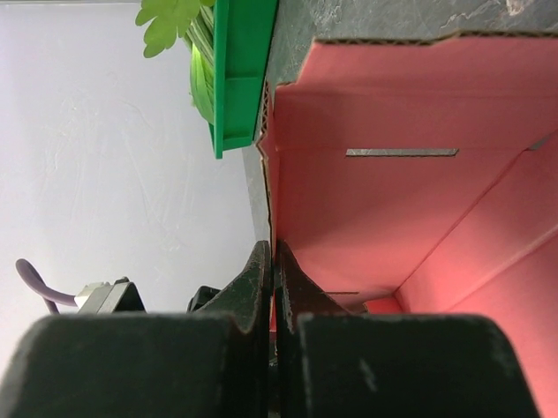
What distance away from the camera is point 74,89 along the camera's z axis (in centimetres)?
65.1

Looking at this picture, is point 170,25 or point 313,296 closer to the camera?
point 313,296

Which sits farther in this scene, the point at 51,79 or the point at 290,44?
the point at 51,79

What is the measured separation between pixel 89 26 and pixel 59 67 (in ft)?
0.315

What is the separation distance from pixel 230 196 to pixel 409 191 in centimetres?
62.0

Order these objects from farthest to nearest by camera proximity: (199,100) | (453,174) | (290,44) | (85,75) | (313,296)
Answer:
(85,75) → (199,100) → (290,44) → (453,174) → (313,296)

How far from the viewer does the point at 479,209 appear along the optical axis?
0.437 ft

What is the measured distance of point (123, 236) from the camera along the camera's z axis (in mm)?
691

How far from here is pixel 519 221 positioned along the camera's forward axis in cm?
11.7

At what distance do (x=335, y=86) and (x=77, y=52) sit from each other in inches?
28.92

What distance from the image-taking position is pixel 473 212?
13.7 centimetres

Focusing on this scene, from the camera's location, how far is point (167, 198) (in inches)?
27.83

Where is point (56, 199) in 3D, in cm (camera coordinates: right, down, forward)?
(-42.9, -1.8, 65.7)

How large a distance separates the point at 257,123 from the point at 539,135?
42.2cm

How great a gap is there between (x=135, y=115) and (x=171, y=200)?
18.4cm

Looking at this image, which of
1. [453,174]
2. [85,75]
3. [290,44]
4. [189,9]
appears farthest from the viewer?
[85,75]

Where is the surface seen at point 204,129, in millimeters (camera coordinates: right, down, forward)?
(-154, -165, 710)

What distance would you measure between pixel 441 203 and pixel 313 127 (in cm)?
6.6

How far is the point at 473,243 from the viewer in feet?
0.456

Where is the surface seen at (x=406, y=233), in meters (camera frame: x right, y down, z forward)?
(0.057, 0.011, 0.154)

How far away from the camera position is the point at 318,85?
8.9cm

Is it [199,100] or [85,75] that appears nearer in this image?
[199,100]

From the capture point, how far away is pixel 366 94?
0.092 meters
